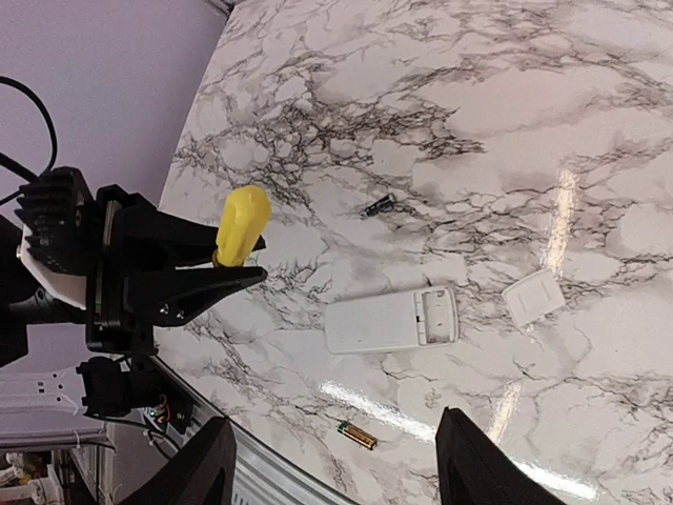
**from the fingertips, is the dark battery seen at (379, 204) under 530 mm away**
Yes.

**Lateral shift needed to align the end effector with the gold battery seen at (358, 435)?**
Right by 28 mm.

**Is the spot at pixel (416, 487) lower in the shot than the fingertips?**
Yes.

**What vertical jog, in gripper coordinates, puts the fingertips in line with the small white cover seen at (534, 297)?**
Down by 68 mm.

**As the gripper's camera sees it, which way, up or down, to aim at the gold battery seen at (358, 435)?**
Down.

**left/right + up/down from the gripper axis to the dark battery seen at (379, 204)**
Right by 50 mm and down by 33 mm.

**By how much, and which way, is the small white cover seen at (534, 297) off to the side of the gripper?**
Right by 171 mm.

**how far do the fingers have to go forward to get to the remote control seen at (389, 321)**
199 mm.

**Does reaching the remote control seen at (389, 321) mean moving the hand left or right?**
Right.

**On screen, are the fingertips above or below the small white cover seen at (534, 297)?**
Below.

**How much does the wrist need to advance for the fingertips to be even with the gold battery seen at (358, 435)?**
153 mm.

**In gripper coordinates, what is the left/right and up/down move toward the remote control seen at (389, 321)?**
Right by 54 mm and down by 115 mm.

